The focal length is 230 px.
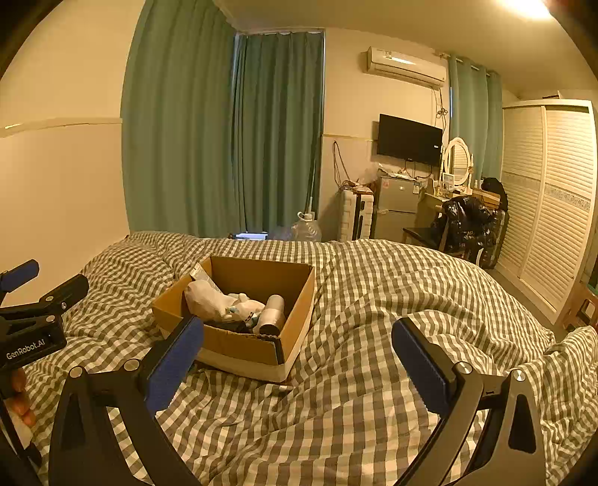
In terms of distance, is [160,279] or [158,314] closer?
[158,314]

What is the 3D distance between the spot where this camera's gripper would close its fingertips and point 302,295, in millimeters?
216

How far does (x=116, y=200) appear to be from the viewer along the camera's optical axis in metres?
0.784

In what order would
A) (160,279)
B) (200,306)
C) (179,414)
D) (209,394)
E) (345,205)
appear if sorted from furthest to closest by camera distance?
(345,205), (160,279), (200,306), (209,394), (179,414)

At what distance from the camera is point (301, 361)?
0.329 meters

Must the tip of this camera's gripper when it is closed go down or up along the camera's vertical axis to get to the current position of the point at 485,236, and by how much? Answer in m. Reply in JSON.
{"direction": "up", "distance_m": 0.128}

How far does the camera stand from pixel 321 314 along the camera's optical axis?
1.398 feet

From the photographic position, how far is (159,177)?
1.172m

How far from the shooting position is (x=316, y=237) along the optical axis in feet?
6.520

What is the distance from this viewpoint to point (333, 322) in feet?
1.217

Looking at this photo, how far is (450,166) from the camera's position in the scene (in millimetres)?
2023

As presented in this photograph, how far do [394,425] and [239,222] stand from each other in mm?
2518

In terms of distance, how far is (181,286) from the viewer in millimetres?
380

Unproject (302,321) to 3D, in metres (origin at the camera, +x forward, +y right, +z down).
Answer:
(0.343, 0.007, 0.108)

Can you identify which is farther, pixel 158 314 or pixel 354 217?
pixel 354 217

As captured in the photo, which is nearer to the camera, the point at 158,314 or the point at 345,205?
the point at 158,314

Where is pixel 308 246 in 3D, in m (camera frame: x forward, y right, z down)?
(0.694, 0.031, -0.012)

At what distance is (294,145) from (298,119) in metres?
0.286

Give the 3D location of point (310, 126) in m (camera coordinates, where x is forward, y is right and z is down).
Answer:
(2.137, 0.125, -1.271)

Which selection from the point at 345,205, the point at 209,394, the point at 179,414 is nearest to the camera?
the point at 179,414

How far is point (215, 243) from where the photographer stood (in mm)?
734

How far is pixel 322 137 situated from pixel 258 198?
37.83 inches

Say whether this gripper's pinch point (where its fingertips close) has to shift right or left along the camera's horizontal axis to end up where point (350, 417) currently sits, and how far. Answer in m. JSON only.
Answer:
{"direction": "right", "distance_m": 0.047}

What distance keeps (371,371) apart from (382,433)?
86mm

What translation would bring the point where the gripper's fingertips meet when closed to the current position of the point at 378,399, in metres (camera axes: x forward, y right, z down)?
(0.049, 0.076, 0.106)

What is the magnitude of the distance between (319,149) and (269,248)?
73.87 inches

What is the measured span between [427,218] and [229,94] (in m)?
2.428
